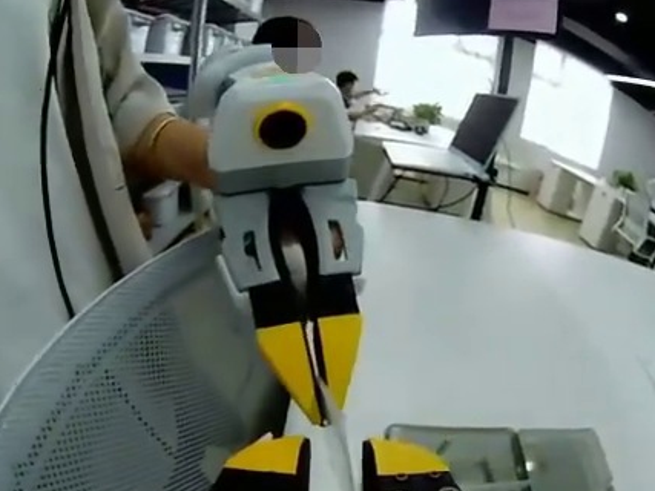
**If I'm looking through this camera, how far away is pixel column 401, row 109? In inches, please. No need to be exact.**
130 inches

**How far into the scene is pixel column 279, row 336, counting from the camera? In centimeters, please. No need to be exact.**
14 centimeters

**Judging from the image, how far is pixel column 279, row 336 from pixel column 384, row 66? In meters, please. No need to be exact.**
4.92 meters

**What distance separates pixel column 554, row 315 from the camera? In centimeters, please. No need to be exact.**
43 centimeters

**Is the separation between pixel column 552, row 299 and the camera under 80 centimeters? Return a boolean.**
true

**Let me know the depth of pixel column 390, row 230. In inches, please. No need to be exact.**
25 inches

